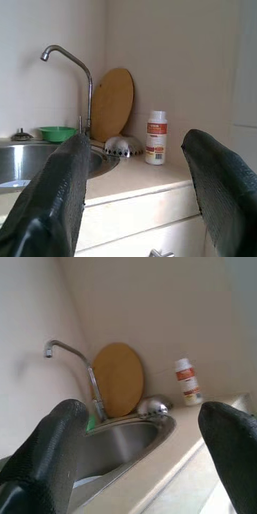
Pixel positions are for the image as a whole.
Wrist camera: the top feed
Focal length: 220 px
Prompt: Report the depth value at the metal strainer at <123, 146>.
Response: 61.1 centimetres

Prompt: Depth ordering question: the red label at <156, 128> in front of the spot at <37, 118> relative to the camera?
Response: Yes

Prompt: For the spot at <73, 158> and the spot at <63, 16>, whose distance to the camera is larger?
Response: The spot at <63, 16>

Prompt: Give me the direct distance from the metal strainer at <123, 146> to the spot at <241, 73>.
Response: 33.9 centimetres

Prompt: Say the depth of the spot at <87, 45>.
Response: 87.8 centimetres

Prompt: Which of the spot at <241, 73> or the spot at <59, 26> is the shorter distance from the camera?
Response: The spot at <241, 73>

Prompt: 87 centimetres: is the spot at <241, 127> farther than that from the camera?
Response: No

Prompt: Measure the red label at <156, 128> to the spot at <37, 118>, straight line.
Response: 50.4 centimetres

